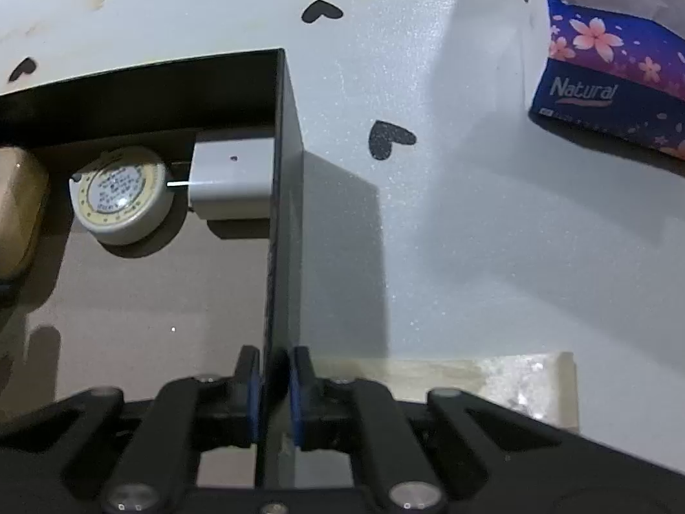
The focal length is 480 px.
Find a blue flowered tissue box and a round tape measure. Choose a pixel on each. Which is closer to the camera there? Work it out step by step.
Blue flowered tissue box: pixel (618, 75), depth ~ 17.8 cm
Round tape measure: pixel (122, 197), depth ~ 22.7 cm
Compare the depths: 17.8 < 22.7
Closer to the camera: blue flowered tissue box
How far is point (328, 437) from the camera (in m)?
0.089
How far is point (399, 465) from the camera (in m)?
0.063
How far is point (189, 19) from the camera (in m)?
0.315
